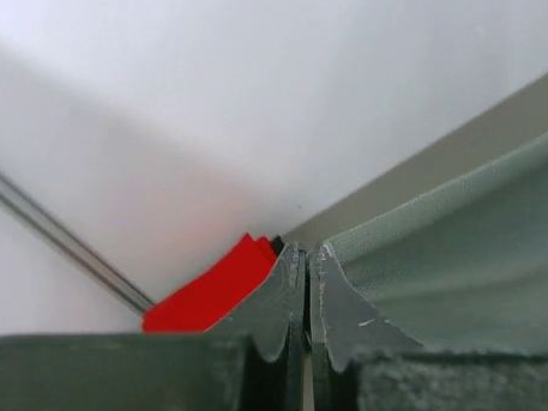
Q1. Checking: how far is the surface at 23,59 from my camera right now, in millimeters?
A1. about 627 millimeters

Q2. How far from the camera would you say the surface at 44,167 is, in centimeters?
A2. about 72 centimeters

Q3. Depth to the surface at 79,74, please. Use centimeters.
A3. about 66 centimeters

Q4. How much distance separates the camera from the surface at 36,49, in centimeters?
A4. about 62 centimeters

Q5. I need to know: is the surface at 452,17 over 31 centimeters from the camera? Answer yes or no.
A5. yes

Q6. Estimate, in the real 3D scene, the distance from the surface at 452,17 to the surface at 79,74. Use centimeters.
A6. about 59 centimeters

